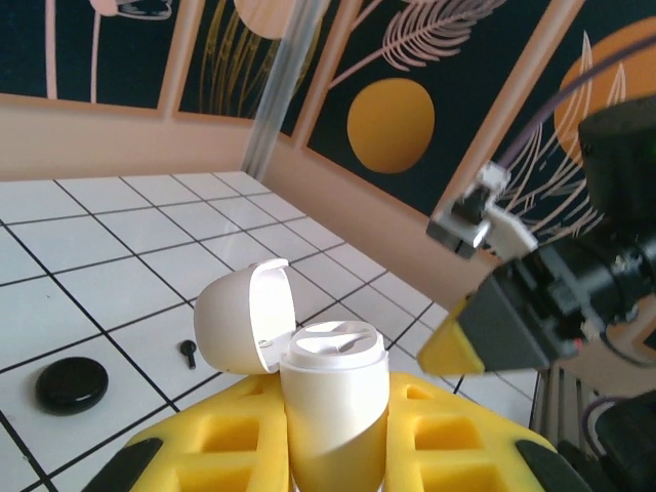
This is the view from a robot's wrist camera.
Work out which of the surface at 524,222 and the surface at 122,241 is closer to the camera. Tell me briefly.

The closer one is the surface at 122,241.

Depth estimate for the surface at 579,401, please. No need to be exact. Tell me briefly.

It's 63 cm away.

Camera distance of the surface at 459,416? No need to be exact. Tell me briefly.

7 cm from the camera.

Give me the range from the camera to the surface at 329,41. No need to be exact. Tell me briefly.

Its depth is about 80 cm.

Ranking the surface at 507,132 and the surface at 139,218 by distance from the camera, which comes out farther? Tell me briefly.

The surface at 507,132 lies farther out.

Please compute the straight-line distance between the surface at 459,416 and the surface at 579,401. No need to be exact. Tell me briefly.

That's roughly 71 cm.

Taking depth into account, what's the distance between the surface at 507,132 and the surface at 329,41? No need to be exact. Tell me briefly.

39 cm

